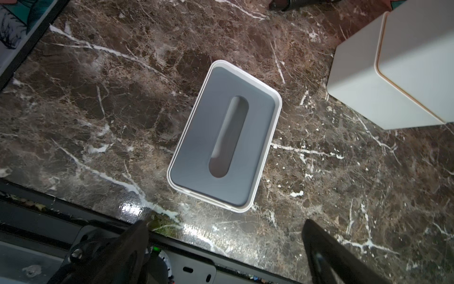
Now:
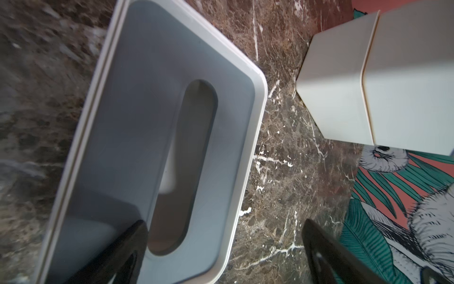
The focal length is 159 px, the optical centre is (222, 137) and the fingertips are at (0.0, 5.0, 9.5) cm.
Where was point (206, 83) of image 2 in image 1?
[242, 98]
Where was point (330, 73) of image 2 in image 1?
[351, 72]
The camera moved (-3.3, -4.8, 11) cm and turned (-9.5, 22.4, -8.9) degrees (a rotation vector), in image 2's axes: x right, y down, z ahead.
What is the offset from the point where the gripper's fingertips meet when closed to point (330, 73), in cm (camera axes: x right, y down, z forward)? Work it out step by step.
Same point in image 1: (351, 72)
Lens distortion: small
Without the rotation = (351, 72) rotated by (9.5, -22.4, 8.9) degrees = (283, 70)
Parallax in x = 283 - 330 = -47 px
Pixels from centre = 283 - 222 = 61 px
Depth = (focal length × move right - pixels from centre × move ahead) / parallax = (159 × (-3.3) - 61 × 11) / (-47) = (-524.7 - 671) / (-47) = -1195.7 / (-47) = 25.4 cm
Right of the camera ≈ 17.2 cm
Down from the camera ≈ -9.6 cm
From the fingertips = (right, down, depth) - fingertips = (17.2, -9.6, 25.4) - (0.0, 5.0, 9.5) = (17.2, -14.6, 15.9) cm
Between the fingers? no
